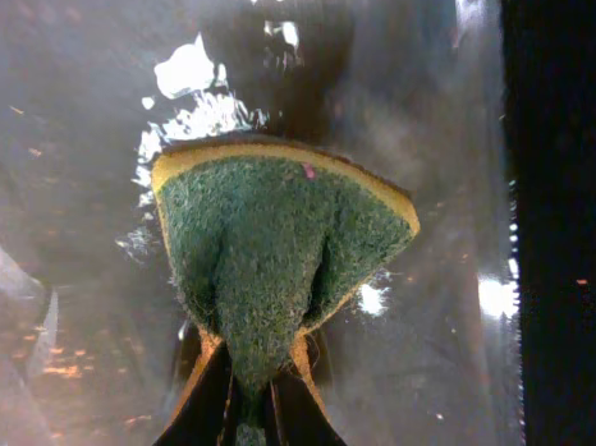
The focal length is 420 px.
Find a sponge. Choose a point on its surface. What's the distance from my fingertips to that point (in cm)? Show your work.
Where the fingertips would meet: pixel (248, 366), depth ≈ 9.5 cm
Sponge: pixel (285, 223), depth ≈ 8.1 cm
Ahead = object depth - fingertip depth = 8.1 - 9.5 = -1.4 cm
Right of the fingertips ≈ 0.7 cm
Down from the fingertips ≈ -3.3 cm
Straight-line distance = sqrt(ahead^2 + right^2 + down^2) = sqrt((-1.4)^2 + 0.7^2 + (-3.3)^2) = 3.7 cm
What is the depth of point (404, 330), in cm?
11.4
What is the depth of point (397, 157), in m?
0.096
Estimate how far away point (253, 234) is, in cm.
8.1
